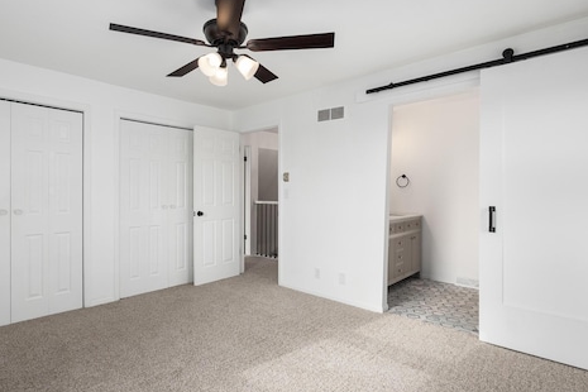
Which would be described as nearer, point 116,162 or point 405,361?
point 405,361

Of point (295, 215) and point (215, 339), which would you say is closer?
point (215, 339)

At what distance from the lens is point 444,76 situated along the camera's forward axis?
320 cm

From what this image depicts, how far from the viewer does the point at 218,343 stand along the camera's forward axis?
2.72 metres

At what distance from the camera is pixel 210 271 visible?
178 inches

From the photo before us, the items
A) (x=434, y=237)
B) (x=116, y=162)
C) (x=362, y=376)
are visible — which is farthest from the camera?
(x=434, y=237)

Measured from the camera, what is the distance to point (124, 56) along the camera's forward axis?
9.35 ft

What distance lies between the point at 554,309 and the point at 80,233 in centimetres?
432

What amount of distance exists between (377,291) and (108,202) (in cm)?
314

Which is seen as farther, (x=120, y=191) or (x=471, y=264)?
(x=471, y=264)

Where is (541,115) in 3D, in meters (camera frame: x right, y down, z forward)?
(1.85, -0.61, 2.80)

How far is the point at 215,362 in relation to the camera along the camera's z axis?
7.91ft

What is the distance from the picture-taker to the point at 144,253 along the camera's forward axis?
3.98 m

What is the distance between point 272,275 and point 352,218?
1811mm

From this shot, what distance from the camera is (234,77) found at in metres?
3.53

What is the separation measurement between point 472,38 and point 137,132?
3.54m

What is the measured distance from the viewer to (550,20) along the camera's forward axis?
8.77 feet

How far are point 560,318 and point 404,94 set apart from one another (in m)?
2.22

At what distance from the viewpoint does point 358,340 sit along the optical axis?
9.60ft

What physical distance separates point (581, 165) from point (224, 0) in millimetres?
2695

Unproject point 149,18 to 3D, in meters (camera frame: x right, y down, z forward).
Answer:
(-1.04, -1.28, 2.26)

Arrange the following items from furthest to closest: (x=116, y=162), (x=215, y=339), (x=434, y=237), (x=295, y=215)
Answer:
(x=434, y=237) → (x=295, y=215) → (x=116, y=162) → (x=215, y=339)

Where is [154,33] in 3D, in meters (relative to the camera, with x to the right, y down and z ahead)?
(-0.82, -0.95, 1.85)
